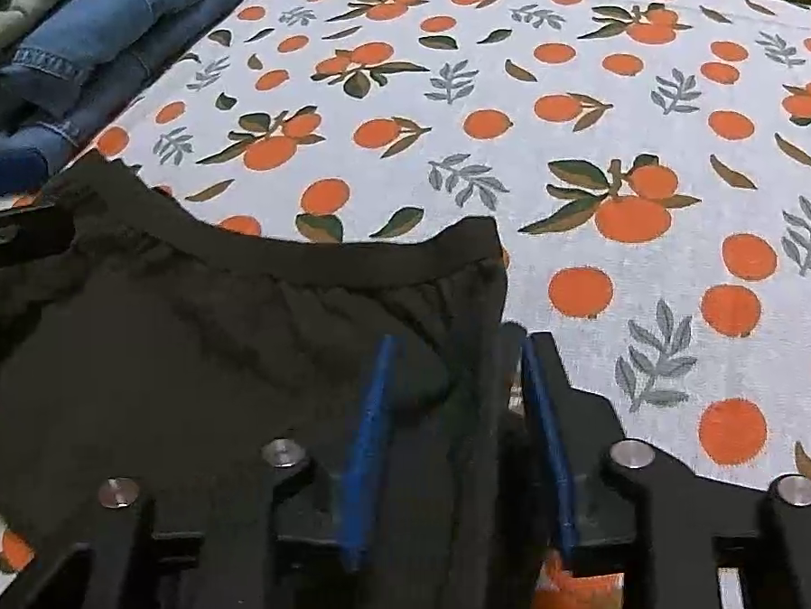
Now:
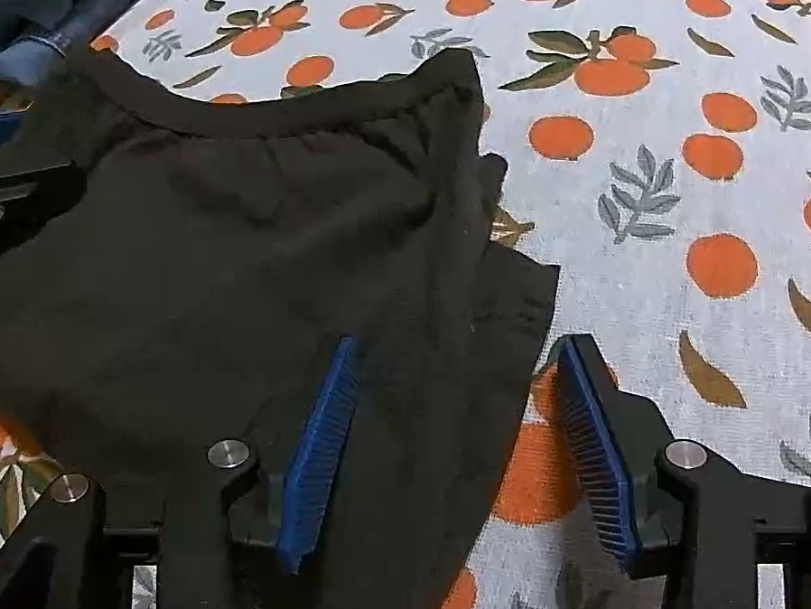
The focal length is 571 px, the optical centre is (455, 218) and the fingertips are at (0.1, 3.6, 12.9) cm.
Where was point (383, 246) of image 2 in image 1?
[398, 418]
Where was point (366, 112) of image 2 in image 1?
[387, 279]
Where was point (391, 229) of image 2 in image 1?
[412, 407]
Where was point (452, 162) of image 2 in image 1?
[476, 351]
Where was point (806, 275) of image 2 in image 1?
out of view
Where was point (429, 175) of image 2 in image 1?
[452, 358]
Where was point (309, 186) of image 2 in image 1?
[328, 355]
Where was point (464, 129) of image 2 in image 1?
[487, 309]
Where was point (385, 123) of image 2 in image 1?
[406, 292]
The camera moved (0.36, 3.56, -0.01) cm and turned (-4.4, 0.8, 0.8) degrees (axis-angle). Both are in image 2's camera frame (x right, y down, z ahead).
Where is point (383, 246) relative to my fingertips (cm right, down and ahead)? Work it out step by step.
In image 1: (398, 418)
Lens distortion: small
Corrected for the turn = (398, 418) rotated by (4.4, -0.8, -0.8) degrees = (394, 371)
Parallax in y = 371 - 246 = 125 px
Pixels from centre = 371 - 218 = 153 px
Depth = (focal length * move down - pixels from centre * move ahead) / parallax = (571 * 3.56 - 153 * (-0.01)) / 125 = (2032.76 - (-1.53)) / 125 = 2034.29 / 125 = 16.3 cm
Right of the camera = (x - centre x) * depth / focal length = (383 - 455) * 16.3 / 571 = -2.1 cm
Down from the camera = (y - centre y) * depth / focal length = (246 - 218) * 16.3 / 571 = 0.8 cm
From the fingertips = (right, down, depth) - fingertips = (-2.1, 0.8, 16.3) - (0.1, 3.6, 12.9) = (-2.2, -2.8, 3.4) cm
Between the fingers? no
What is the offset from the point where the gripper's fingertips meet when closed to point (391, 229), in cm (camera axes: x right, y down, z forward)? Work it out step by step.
In image 1: (412, 407)
Lens distortion: small
Corrected for the turn = (412, 407) rotated by (4.4, -0.8, -0.8) degrees = (407, 360)
Parallax in y = 360 - 229 = 131 px
Pixels from centre = 360 - 218 = 142 px
Depth = (focal length * move down - pixels from centre * move ahead) / parallax = (571 * 3.56 - 142 * (-0.01)) / 131 = (2032.76 - (-1.42)) / 131 = 2034.18 / 131 = 15.5 cm
Right of the camera = (x - centre x) * depth / focal length = (391 - 455) * 15.5 / 571 = -1.7 cm
Down from the camera = (y - centre y) * depth / focal length = (229 - 218) * 15.5 / 571 = 0.3 cm
From the fingertips = (right, down, depth) - fingertips = (-1.7, 0.3, 15.5) - (0.1, 3.6, 12.9) = (-1.8, -3.3, 2.6) cm
Between the fingers? no
